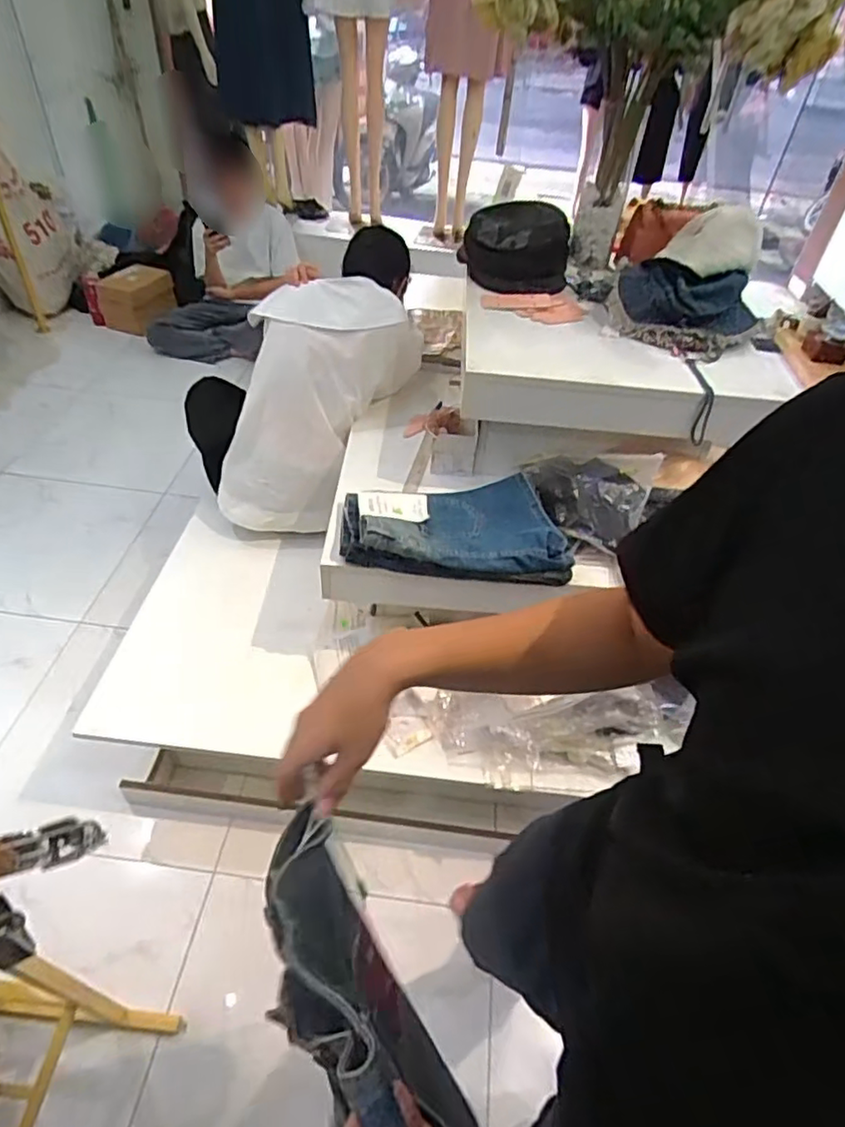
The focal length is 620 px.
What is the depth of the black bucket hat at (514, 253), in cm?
141.3
